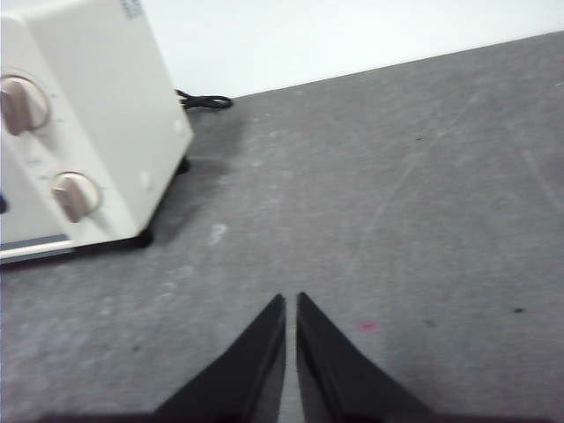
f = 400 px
Operator: Okay, how far behind pixel <149, 307> does pixel <289, 121> sit (cm)?
Robot: 25.4 cm
Operator: Work out whether pixel <391, 174> or pixel <340, 119> is the more distant one.
Robot: Pixel <340, 119>
Operator: Pixel <199, 246> or pixel <379, 143>: which one is nearer the camera?
Robot: Pixel <199, 246>
